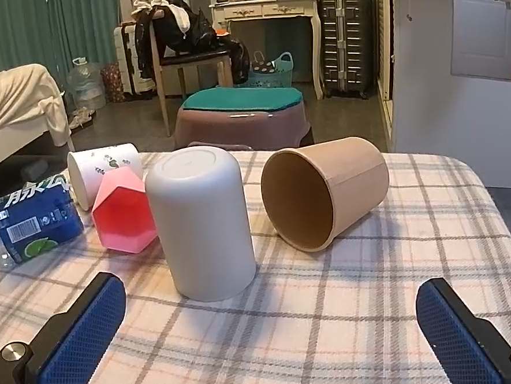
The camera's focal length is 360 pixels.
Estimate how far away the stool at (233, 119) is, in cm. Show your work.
Real size ≈ 32.1 cm
Endpoints: (176, 119), (306, 119)
Size in pixels = 306 − 176 = 130 px
Distance from the camera = focal length × real size / size in pixels = 360 × 32.1 / 130 = 88.9 cm
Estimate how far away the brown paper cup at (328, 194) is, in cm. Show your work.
Real size ≈ 11.5 cm
Endpoints: (265, 206), (388, 184)
Size in pixels = √((388 − 265)² + (206 − 184)²) = 125 px
Distance from the camera = focal length × real size / size in pixels = 360 × 11.5 / 125 = 33.1 cm
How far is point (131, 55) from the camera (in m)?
2.629
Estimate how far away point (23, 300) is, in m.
0.254
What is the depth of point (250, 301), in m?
0.257
